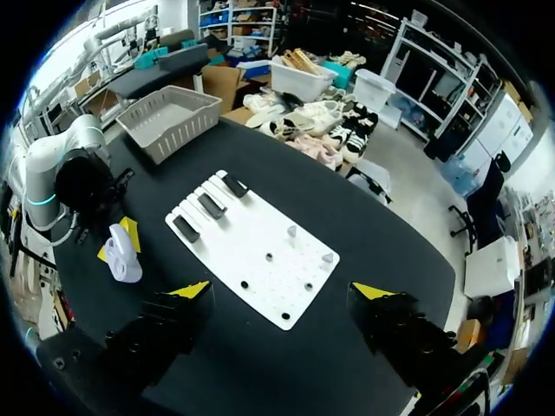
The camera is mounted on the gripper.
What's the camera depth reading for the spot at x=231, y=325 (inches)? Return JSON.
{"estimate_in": 9.6}
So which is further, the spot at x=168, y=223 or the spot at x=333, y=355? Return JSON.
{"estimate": "spot at x=168, y=223"}
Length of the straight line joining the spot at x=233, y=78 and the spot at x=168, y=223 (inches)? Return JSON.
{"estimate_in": 55.6}
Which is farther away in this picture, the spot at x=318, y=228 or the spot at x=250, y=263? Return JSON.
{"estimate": "spot at x=318, y=228"}
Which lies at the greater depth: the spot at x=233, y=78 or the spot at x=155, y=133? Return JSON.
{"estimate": "spot at x=233, y=78"}
